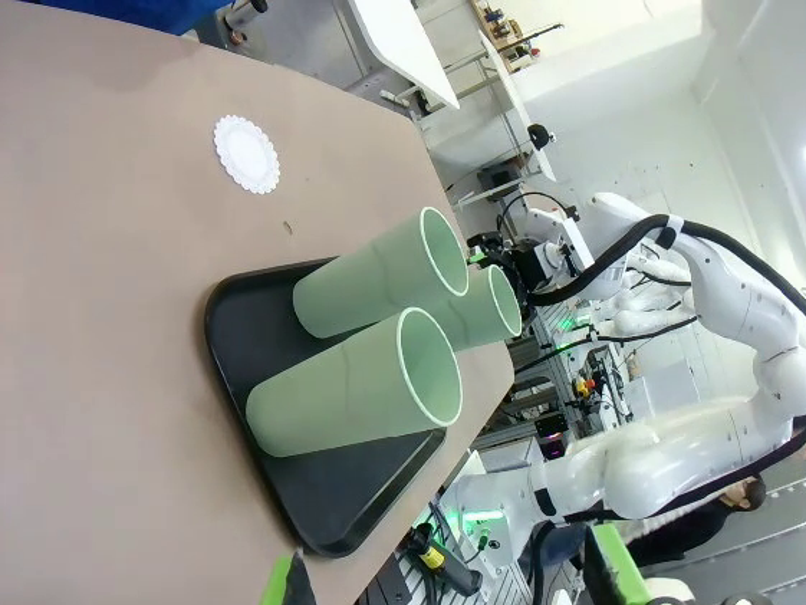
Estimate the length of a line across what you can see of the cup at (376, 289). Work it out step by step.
Physical size ≈ 16.5 cm
Endpoints: (306, 330), (458, 243)
Size in the image = √((458 - 306)² + (330 - 243)²) = 175 px
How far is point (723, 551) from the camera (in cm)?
347.6
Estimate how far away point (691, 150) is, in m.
3.780
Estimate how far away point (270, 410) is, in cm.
37.0
